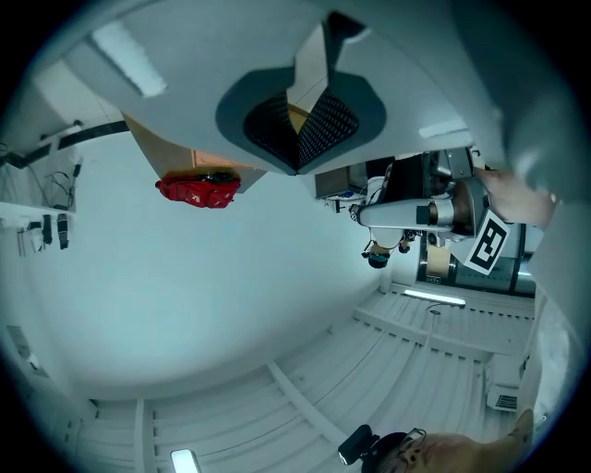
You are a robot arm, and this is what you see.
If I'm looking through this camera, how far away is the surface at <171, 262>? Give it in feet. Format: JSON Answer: {"estimate_ft": 2.7}
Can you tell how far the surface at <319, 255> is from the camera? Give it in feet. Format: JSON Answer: {"estimate_ft": 5.8}
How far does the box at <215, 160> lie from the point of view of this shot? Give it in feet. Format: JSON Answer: {"estimate_ft": 1.3}
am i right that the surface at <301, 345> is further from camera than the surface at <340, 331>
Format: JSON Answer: {"estimate": false}
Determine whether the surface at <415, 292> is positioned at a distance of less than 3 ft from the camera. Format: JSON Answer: {"estimate": false}
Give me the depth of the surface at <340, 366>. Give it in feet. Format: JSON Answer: {"estimate_ft": 4.5}
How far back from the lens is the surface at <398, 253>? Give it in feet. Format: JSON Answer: {"estimate_ft": 10.3}
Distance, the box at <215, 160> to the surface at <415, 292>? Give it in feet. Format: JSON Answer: {"estimate_ft": 10.8}
